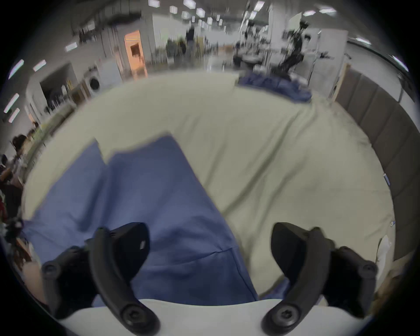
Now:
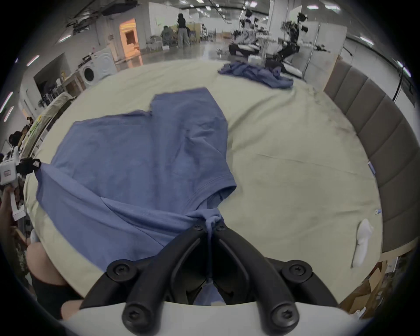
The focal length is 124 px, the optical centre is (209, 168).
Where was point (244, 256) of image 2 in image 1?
on the gripper
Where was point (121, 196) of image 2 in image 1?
hidden
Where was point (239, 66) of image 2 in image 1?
[257, 78]
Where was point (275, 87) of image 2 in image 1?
[297, 101]
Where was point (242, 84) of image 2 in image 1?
[265, 99]
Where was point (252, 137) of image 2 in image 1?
[296, 166]
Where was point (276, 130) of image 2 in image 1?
[314, 155]
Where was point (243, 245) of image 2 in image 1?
on the gripper
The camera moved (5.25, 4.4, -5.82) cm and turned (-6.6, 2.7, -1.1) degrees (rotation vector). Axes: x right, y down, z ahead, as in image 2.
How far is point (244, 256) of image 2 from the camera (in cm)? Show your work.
Match in image 1: it moves with the camera, so can't triangulate
Depth by eye ≈ 6.3 cm
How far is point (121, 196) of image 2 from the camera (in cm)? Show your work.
Match in image 1: hidden, so can't triangulate
Depth by eye ≈ 17.3 cm
